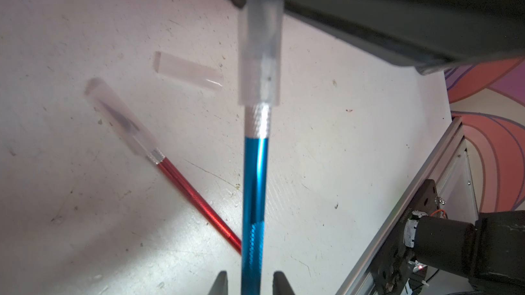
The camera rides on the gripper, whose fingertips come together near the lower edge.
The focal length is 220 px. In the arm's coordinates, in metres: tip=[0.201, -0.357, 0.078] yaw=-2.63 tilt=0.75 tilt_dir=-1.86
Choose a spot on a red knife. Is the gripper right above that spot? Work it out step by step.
Red knife: at (197, 204)
Where the gripper would land: (250, 284)
Gap right in the image ≈ -0.002 m
Gap up in the image ≈ 0.027 m
Image right, in the arm's axes = (cos(yaw), sin(yaw)) = (cos(-2.63), sin(-2.63)) = (-0.872, -0.490)
Image up, in the arm's axes = (-sin(yaw), cos(yaw)) = (0.490, -0.872)
Move = gap right × image right + gap up × image up = -0.002 × (-0.872, -0.490) + 0.027 × (0.490, -0.872) = (0.015, -0.023) m
Goal = tip + move = (0.201, -0.357) + (0.015, -0.023) = (0.216, -0.380) m
Distance to move = √(0.015² + (-0.023)²) = 0.027 m
Lined up (within 0.02 m)? 0.027 ≥ 0.02, so no
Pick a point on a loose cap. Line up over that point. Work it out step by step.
Loose cap: at (187, 71)
Where the gripper would land: (250, 284)
Gap right in the image ≈ -0.009 m
Gap up in the image ≈ 0.108 m
Image right, in the arm's axes = (cos(yaw), sin(yaw)) = (cos(-2.63), sin(-2.63)) = (-0.872, -0.490)
Image up, in the arm's axes = (-sin(yaw), cos(yaw)) = (0.490, -0.872)
Move = gap right × image right + gap up × image up = -0.009 × (-0.872, -0.490) + 0.108 × (0.490, -0.872) = (0.061, -0.090) m
Goal = tip + move = (0.201, -0.357) + (0.061, -0.090) = (0.262, -0.447) m
Distance to move = √(0.061² + (-0.090)²) = 0.109 m
Lined up already (within 0.02 m)? 0.109 ≥ 0.02, so no
